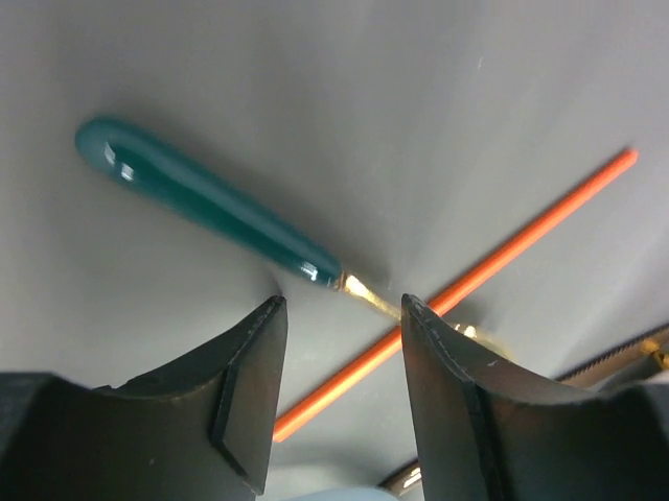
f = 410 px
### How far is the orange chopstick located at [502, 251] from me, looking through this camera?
0.162 metres.

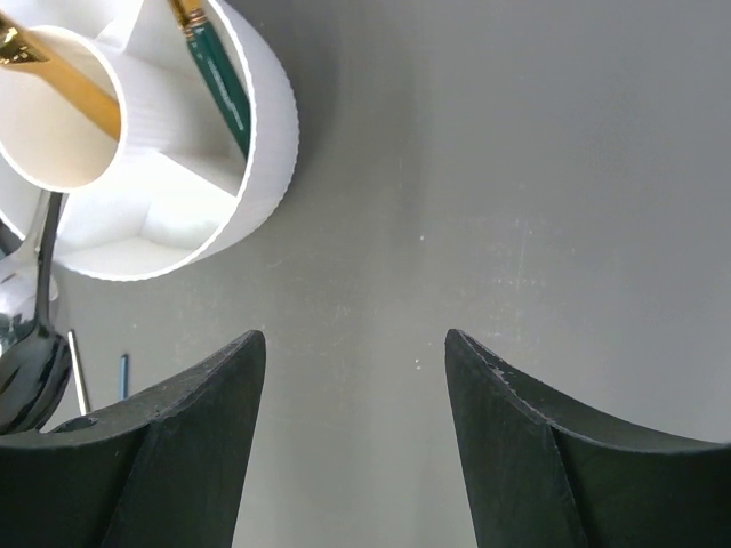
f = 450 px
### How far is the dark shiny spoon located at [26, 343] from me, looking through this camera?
0.188 metres.

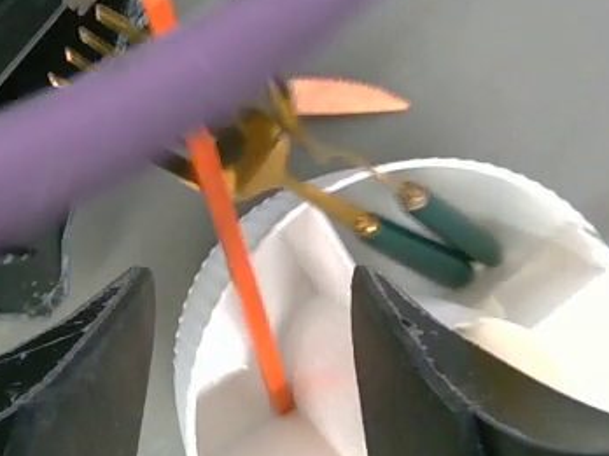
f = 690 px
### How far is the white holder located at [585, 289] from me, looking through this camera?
0.229 metres.

